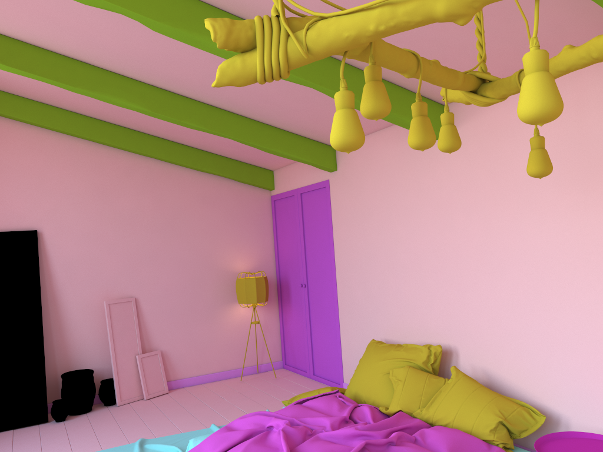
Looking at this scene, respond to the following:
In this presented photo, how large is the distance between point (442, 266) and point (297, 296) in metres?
2.96

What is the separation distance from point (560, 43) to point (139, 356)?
5.69 m

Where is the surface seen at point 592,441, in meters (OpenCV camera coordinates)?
(1.83, 1.32, 3.28)

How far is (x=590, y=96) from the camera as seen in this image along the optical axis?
3.44 metres

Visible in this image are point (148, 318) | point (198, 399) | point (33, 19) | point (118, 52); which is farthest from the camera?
point (148, 318)

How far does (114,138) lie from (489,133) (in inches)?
183

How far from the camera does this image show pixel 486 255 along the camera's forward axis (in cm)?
428

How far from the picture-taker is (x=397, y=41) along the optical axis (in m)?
3.70

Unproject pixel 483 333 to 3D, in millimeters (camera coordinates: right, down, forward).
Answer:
(1515, 848, 4342)

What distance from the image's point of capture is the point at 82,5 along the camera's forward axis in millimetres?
3912

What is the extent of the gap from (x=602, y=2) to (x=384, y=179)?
2976 millimetres

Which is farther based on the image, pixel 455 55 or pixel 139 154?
pixel 139 154

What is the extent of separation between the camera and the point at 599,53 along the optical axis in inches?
71.1

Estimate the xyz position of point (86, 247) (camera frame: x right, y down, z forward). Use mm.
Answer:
(-2712, 195, 6581)

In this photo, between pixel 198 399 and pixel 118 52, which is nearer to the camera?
pixel 118 52

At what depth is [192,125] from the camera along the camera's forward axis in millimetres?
5406

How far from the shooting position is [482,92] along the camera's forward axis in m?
2.39

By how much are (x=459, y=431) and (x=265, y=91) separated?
3.34 meters

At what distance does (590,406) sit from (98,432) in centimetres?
458

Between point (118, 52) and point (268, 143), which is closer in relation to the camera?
point (118, 52)

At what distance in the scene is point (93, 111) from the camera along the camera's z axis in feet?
20.8

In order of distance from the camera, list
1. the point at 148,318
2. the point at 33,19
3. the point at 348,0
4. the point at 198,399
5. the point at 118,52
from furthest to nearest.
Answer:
the point at 148,318
the point at 198,399
the point at 118,52
the point at 33,19
the point at 348,0

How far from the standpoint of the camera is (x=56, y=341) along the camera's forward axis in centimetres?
636
